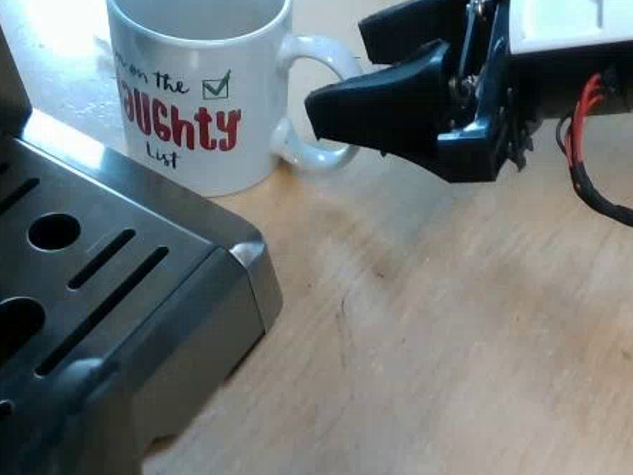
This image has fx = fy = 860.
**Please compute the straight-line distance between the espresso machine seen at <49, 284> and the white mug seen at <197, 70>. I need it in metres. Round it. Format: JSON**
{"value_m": 0.11}

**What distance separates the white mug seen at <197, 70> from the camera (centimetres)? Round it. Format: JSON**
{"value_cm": 37}

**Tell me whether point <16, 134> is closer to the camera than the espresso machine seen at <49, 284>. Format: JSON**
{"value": false}

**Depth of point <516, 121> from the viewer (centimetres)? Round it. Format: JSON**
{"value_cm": 34}

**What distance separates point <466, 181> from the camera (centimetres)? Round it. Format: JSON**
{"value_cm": 32}

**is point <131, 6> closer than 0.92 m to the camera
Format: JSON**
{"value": true}

